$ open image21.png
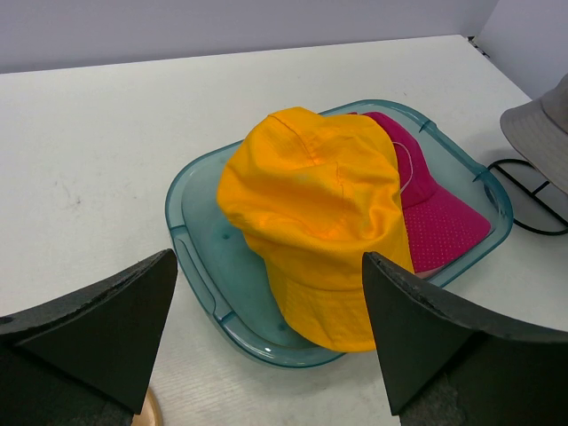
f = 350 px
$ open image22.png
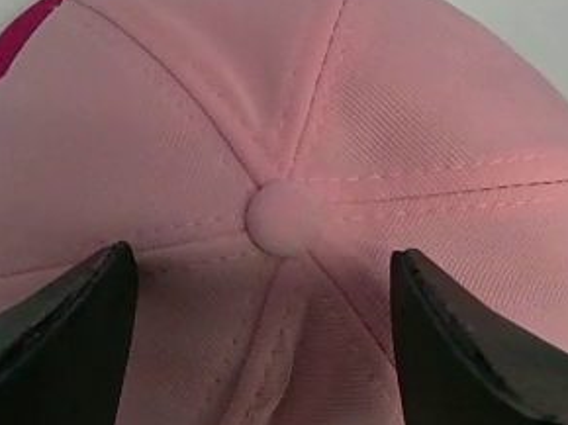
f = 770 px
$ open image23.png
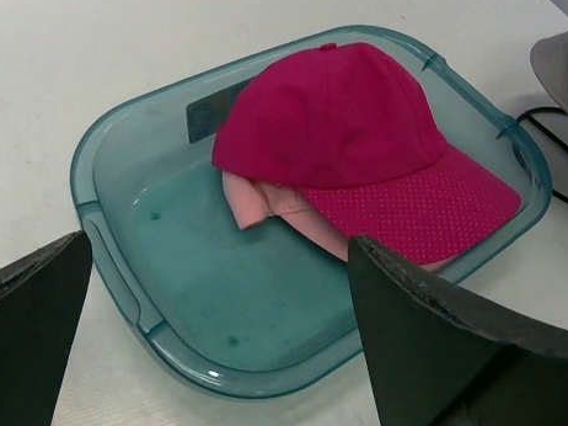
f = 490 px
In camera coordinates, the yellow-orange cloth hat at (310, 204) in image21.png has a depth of 0.292 meters.
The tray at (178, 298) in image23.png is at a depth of 0.381 meters.
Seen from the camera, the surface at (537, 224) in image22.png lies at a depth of 0.161 meters.
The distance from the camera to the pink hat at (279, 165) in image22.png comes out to 0.153 meters.
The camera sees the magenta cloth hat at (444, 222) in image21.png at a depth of 0.361 meters.
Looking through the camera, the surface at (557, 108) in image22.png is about 0.173 meters away.
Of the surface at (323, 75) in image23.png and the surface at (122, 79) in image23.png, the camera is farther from the surface at (122, 79) in image23.png.
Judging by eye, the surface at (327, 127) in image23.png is 0.369 meters from the camera.
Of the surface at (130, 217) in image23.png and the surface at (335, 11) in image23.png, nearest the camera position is the surface at (130, 217) in image23.png.
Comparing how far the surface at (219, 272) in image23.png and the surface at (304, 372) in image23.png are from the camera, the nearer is the surface at (304, 372) in image23.png.
